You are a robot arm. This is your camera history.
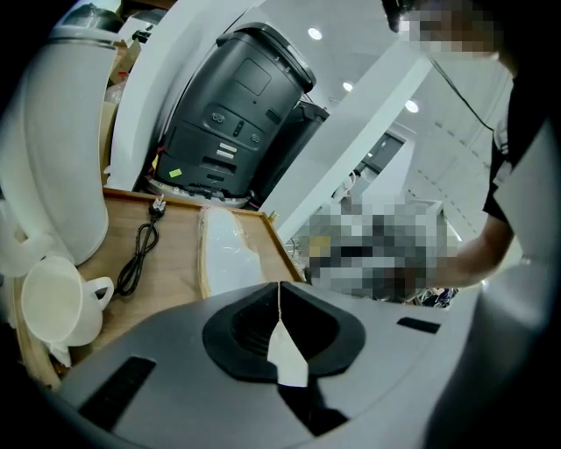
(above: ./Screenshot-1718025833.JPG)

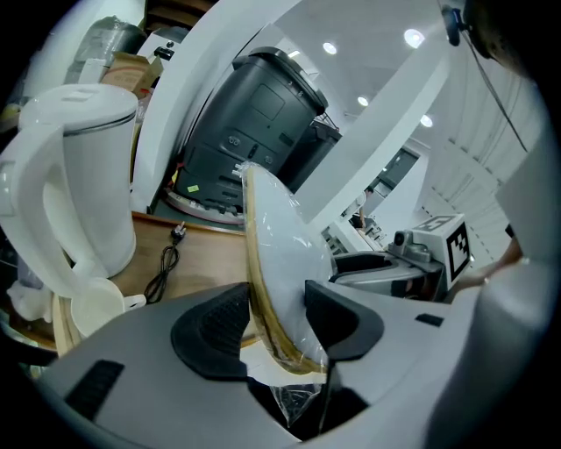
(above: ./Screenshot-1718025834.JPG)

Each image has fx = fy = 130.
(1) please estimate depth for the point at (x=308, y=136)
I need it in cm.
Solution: 93.6 cm
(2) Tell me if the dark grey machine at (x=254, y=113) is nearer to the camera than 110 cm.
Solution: yep
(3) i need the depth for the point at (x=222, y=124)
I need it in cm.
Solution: 49.6 cm
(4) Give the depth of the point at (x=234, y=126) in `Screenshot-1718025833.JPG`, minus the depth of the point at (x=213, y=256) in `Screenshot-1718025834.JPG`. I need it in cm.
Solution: 23.9 cm
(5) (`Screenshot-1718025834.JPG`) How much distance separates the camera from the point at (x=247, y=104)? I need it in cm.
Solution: 46.9 cm
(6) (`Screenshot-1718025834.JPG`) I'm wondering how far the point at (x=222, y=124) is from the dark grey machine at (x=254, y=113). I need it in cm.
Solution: 15.7 cm
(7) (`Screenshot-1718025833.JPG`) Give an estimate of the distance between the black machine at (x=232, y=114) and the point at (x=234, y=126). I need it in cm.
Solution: 6.0 cm
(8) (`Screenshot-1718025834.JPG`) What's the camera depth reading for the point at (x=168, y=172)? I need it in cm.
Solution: 69.0 cm
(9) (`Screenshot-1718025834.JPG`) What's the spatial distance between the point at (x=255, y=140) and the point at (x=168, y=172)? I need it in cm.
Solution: 61.9 cm
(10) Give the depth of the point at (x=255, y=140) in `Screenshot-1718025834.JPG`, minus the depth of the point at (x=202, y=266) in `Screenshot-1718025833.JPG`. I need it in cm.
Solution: 41.6 cm
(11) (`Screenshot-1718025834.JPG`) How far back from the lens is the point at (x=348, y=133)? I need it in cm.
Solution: 61.1 cm
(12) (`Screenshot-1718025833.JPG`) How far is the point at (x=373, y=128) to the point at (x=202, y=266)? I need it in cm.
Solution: 85.7 cm
